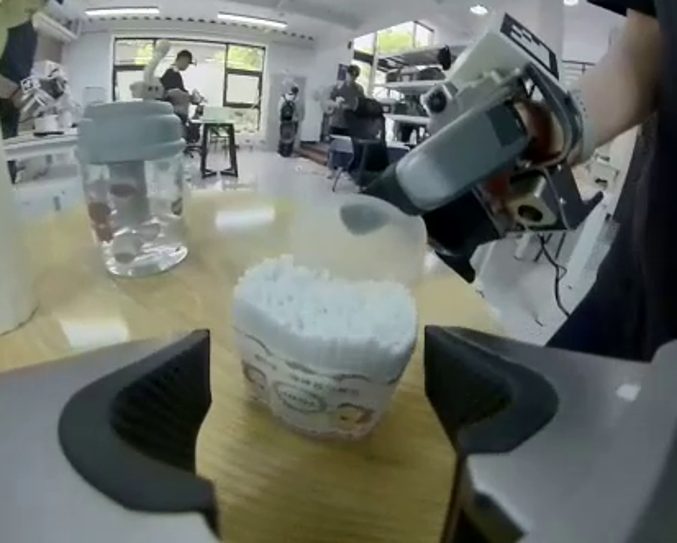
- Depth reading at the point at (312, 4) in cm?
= 266
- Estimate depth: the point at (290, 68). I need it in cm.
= 453
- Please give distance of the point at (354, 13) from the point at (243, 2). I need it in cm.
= 203
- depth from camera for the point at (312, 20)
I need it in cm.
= 309
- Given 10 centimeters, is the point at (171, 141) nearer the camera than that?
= no
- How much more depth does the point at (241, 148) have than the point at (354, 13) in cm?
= 227
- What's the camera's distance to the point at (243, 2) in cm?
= 224
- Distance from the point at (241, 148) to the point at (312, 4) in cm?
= 358
